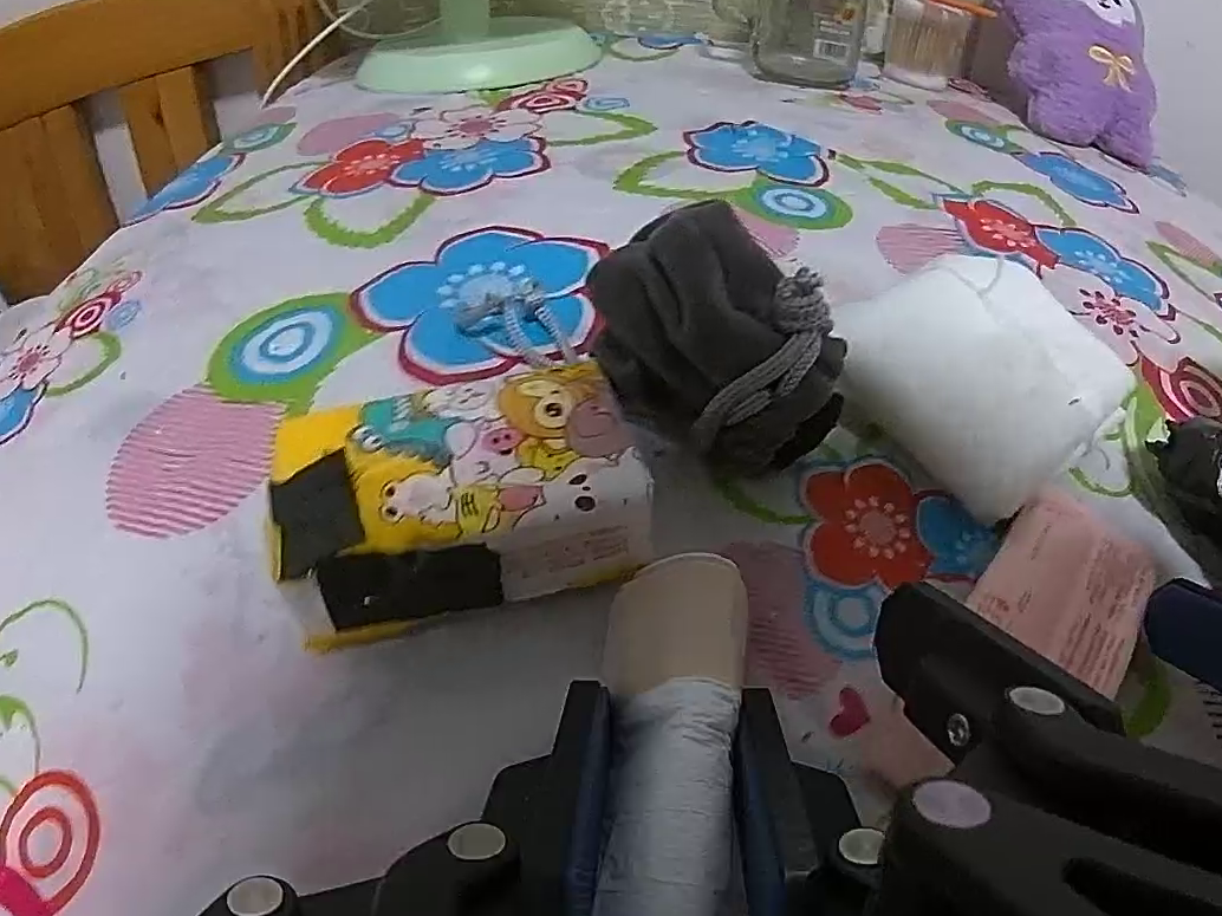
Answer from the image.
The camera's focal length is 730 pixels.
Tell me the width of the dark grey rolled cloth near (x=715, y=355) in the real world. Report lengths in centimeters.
6.4 centimeters.

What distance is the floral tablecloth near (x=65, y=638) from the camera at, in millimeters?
128 millimeters.

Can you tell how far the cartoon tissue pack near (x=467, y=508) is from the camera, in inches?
5.1 inches.

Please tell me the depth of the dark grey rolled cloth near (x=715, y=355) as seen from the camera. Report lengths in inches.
5.8 inches.

